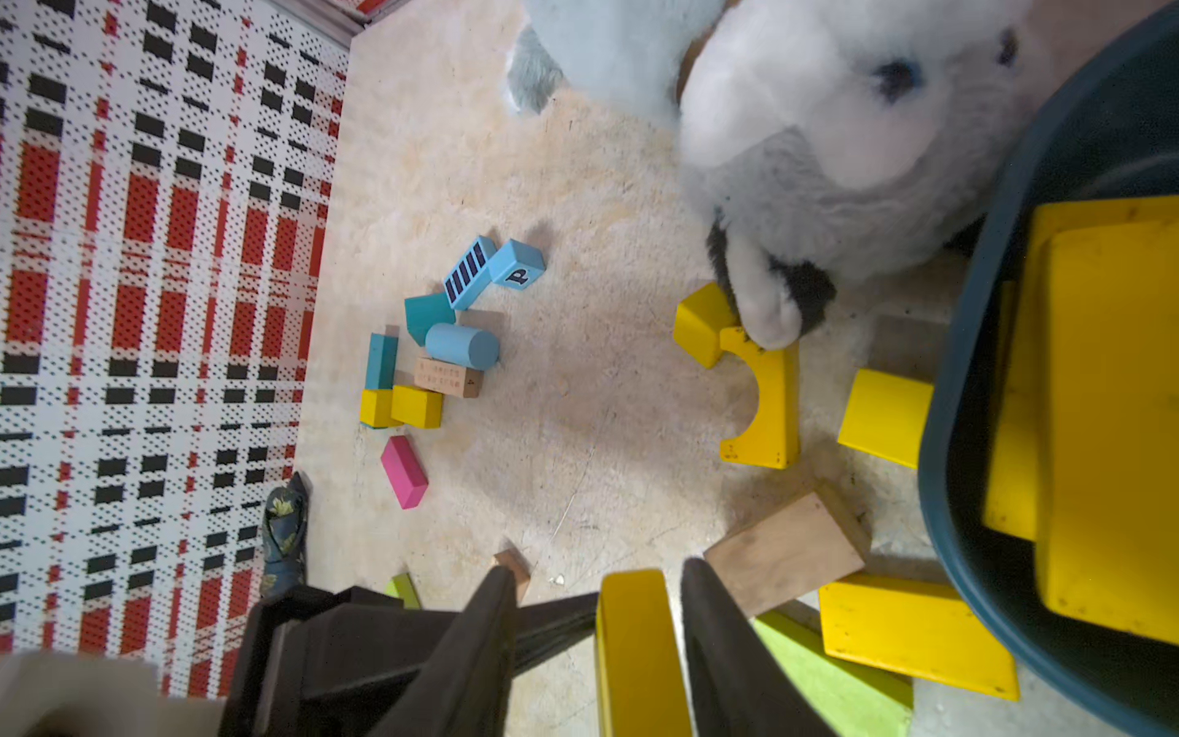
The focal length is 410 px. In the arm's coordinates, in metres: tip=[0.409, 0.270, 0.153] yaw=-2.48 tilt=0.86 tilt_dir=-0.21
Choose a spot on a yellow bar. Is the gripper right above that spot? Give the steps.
Yellow bar: at (898, 625)
Where the gripper would land: (745, 520)
Gap right in the picture: about 0.051 m
Gap up in the picture: about -0.034 m
Picture right, in the arm's axes = (cos(yaw), sin(yaw)) = (cos(-2.48), sin(-2.48)) = (-0.789, -0.614)
Picture up, in the arm's axes = (-sin(yaw), cos(yaw)) = (0.614, -0.789)
Move = gap right * picture right + gap up * picture up = 0.051 * (-0.789, -0.614) + (-0.034) * (0.614, -0.789) = (-0.061, -0.004) m
New position = tip + move = (0.409, 0.270) + (-0.061, -0.004) = (0.348, 0.266) m
Distance to move = sqrt((-0.061)^2 + (-0.004)^2) = 0.061 m
Lined up (within 0.02 m)? 0.061 >= 0.02, so no
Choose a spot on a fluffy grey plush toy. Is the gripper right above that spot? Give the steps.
Fluffy grey plush toy: at (849, 116)
Where the gripper would land: (745, 520)
Gap right in the picture: about 0.054 m
Gap up in the picture: about 0.119 m
Picture right, in the arm's axes = (cos(yaw), sin(yaw)) = (cos(-2.48), sin(-2.48)) = (-0.789, -0.614)
Picture up, in the arm's axes = (-sin(yaw), cos(yaw)) = (0.614, -0.789)
Move = gap right * picture right + gap up * picture up = 0.054 * (-0.789, -0.614) + 0.119 * (0.614, -0.789) = (0.030, -0.127) m
New position = tip + move = (0.409, 0.270) + (0.030, -0.127) = (0.439, 0.143) m
Distance to move = sqrt(0.030^2 + (-0.127)^2) = 0.130 m
Lined up (within 0.02 m)? 0.130 >= 0.02, so no
